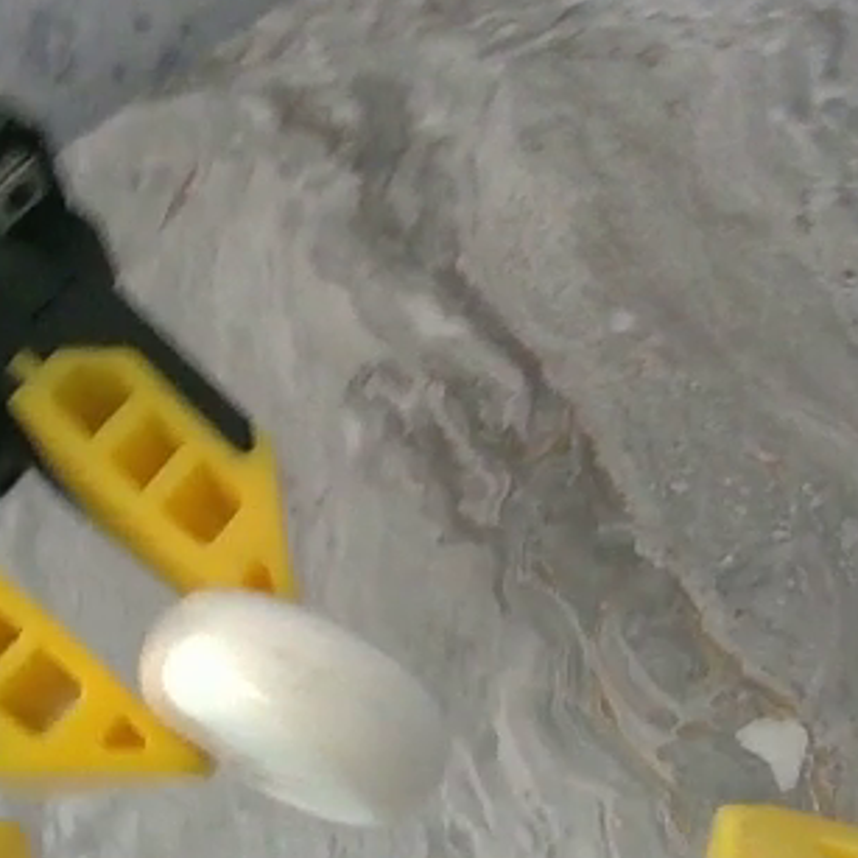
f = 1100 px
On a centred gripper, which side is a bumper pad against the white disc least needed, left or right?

right

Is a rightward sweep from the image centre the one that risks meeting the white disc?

no

